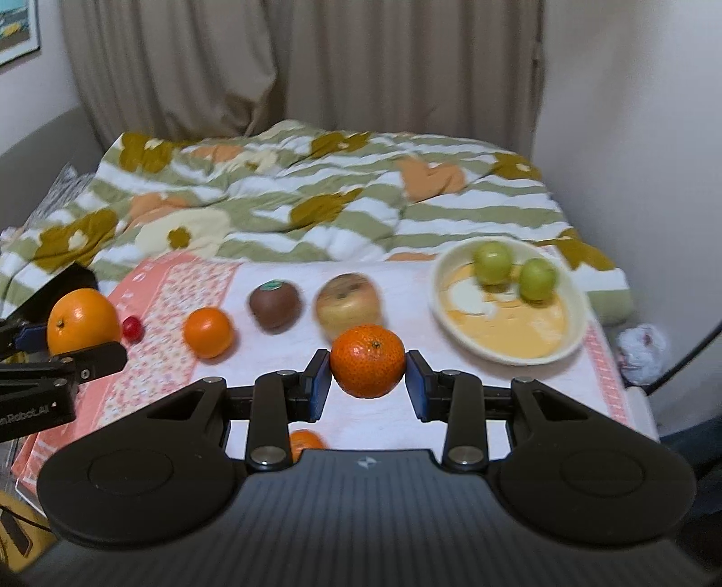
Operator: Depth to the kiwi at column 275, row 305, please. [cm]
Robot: 35.7 centimetres
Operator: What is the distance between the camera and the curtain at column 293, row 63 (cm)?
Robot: 116.8 centimetres
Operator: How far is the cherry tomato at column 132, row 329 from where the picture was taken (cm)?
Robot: 34.5 centimetres
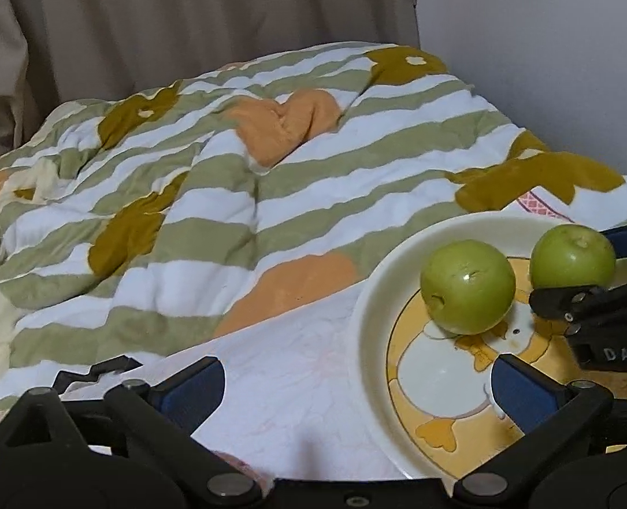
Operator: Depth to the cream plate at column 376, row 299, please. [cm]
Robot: 24.4 centimetres
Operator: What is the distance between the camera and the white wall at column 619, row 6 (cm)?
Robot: 50.0 centimetres
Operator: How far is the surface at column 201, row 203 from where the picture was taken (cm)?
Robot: 61.3 centimetres
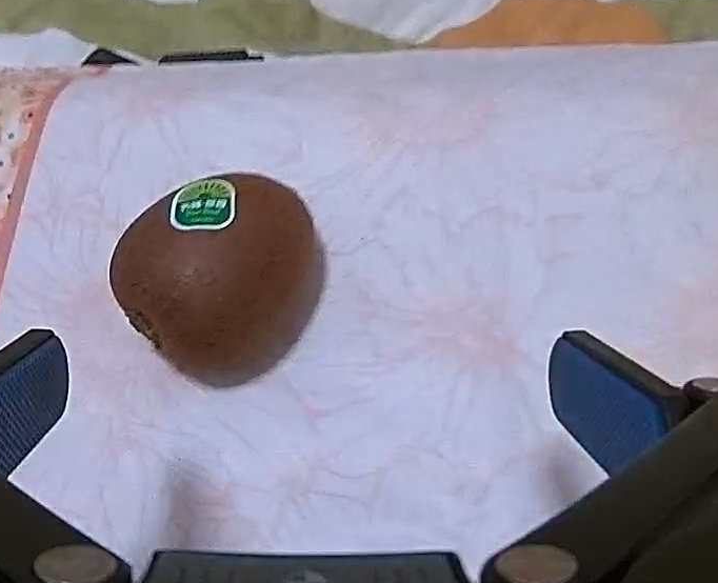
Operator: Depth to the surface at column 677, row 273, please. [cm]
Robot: 24.9 centimetres
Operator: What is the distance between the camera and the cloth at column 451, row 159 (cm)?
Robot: 27.2 centimetres
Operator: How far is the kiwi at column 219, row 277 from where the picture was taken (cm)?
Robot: 21.4 centimetres
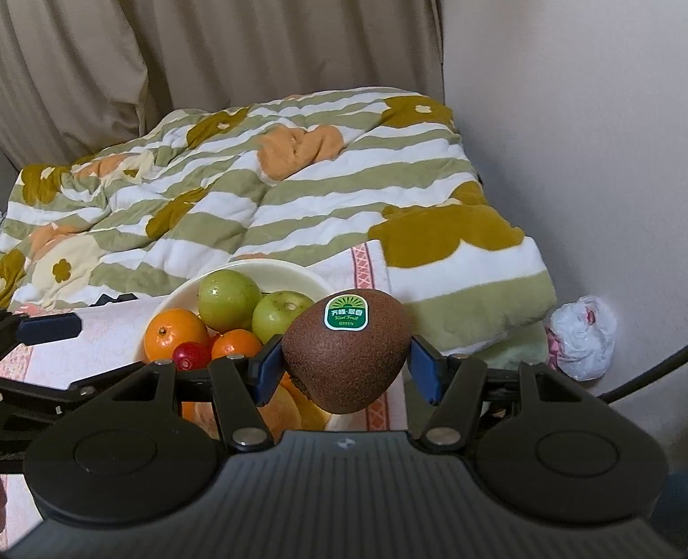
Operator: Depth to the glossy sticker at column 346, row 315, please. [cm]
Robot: 12.9 centimetres
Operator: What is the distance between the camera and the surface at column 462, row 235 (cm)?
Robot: 42.4 centimetres
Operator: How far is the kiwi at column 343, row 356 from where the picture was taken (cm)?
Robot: 11.9 centimetres
